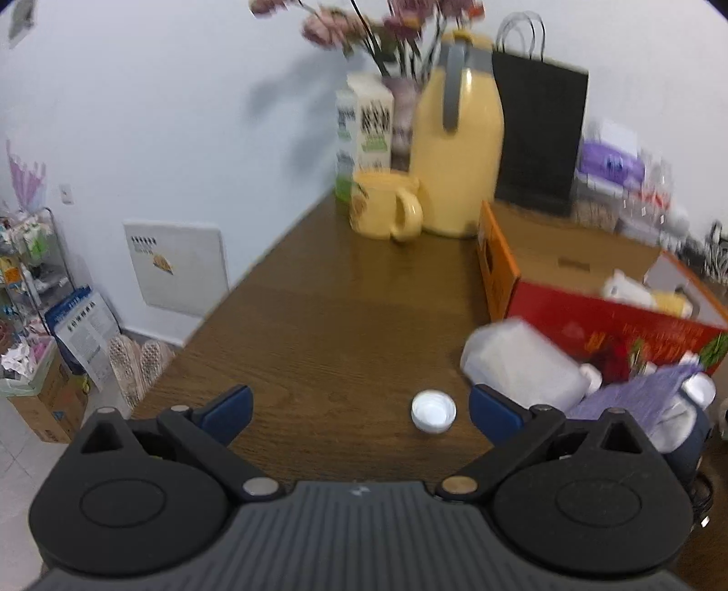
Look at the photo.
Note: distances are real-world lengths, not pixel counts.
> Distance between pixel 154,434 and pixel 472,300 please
32.7 centimeters
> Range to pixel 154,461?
5.9 centimeters
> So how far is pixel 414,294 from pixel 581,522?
31.7 centimeters
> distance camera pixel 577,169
51.0 centimeters
